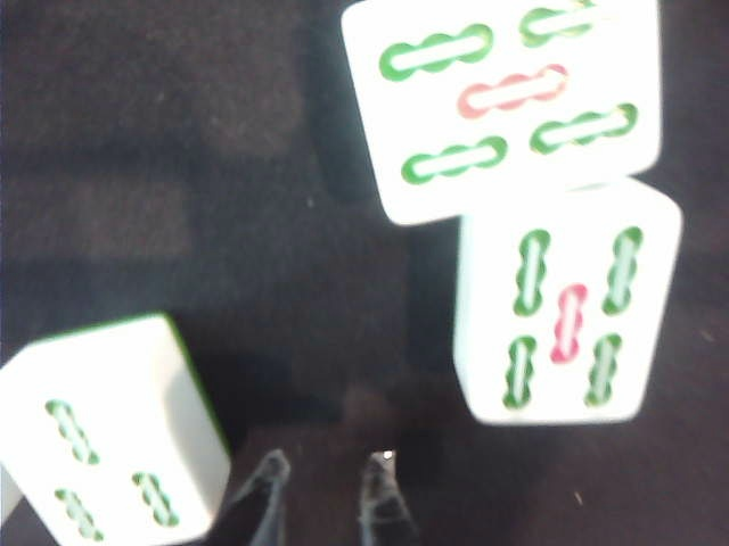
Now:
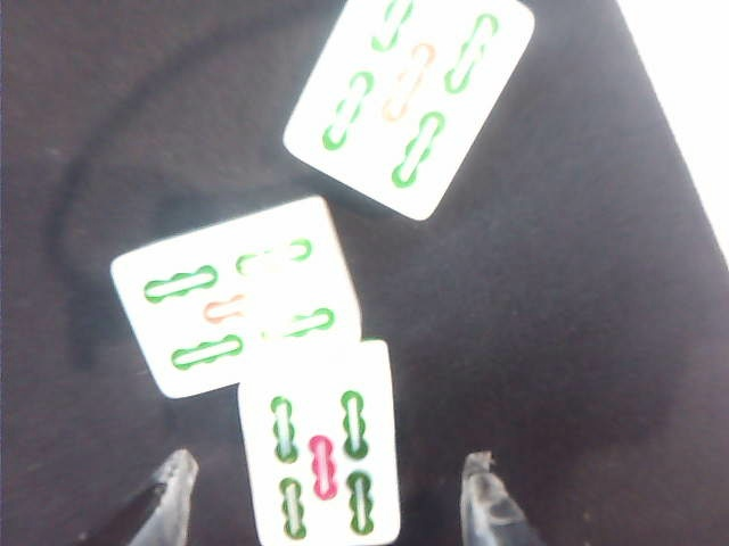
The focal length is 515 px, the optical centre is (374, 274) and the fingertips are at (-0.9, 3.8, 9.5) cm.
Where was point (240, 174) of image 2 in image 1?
out of view
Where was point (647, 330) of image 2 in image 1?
out of view
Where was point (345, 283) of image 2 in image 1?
[656, 70]
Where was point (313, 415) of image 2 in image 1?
[575, 259]
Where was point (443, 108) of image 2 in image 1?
out of view
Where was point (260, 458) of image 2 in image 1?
[492, 310]
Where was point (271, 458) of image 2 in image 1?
[507, 311]
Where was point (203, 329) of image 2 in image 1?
[455, 125]
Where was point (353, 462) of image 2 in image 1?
[608, 318]
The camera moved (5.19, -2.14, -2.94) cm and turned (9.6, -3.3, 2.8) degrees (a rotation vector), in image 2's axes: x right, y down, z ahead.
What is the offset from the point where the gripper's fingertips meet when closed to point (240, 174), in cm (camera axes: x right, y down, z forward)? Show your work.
Match in image 1: out of view, so can't triangulate
Depth ≈ 12.3 cm
Right of the camera = (x − centre x) × depth / focal length = (240 − 374) × 12.3 / 515 = -3.2 cm
Down from the camera = (y − centre y) × depth / focal length = (174 − 274) × 12.3 / 515 = -2.4 cm
From the fingertips = (right, down, depth) − fingertips = (-3.2, -2.4, 12.3) − (-0.9, 3.8, 9.5) = (-2.3, -6.2, 2.8) cm
Would the fingertips close on that exact spot? no
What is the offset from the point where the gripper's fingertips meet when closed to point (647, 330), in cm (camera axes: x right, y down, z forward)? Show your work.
Match in image 1: out of view, so can't triangulate
Depth ≈ 13.3 cm
Right of the camera = (x − centre x) × depth / focal length = (647 − 374) × 13.3 / 515 = 7.1 cm
Down from the camera = (y − centre y) × depth / focal length = (330 − 274) × 13.3 / 515 = 1.4 cm
From the fingertips = (right, down, depth) − fingertips = (7.1, 1.4, 13.3) − (-0.9, 3.8, 9.5) = (8.0, -2.4, 3.8) cm
Would the fingertips close on that exact spot? no
